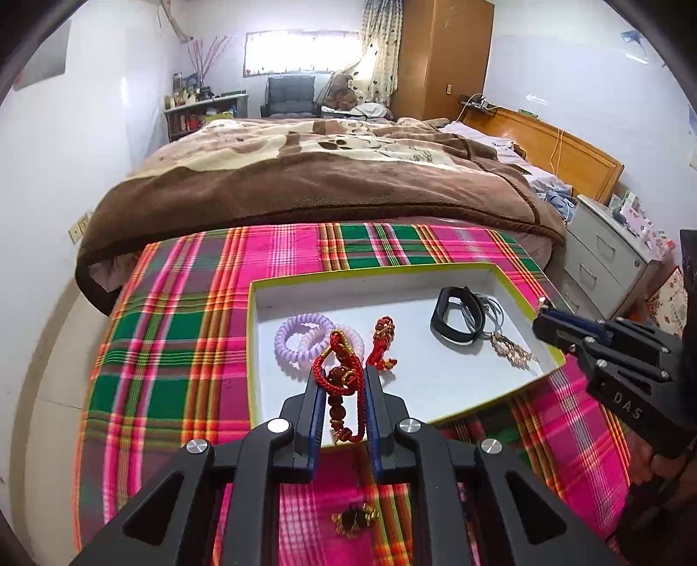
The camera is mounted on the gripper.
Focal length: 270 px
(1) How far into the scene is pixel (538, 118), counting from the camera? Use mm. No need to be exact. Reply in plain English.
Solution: It's 1055 millimetres away.
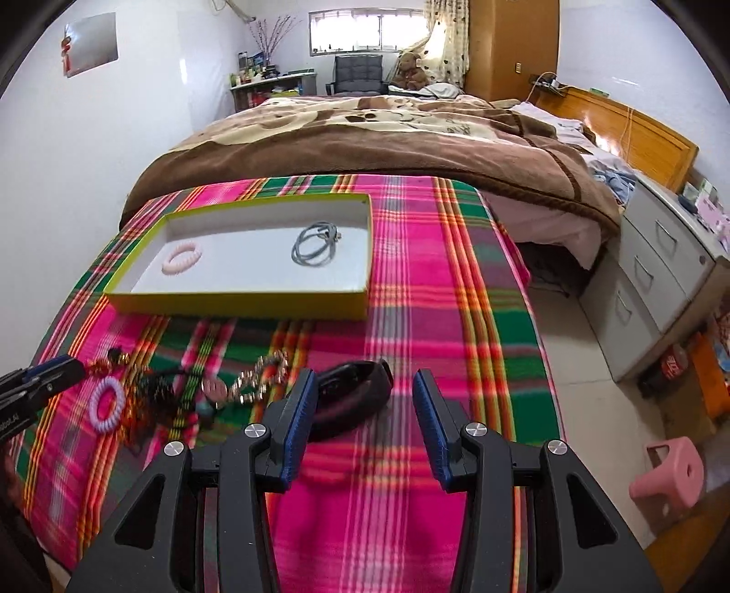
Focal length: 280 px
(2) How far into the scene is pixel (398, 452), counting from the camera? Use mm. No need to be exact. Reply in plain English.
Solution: It's 149 millimetres away.
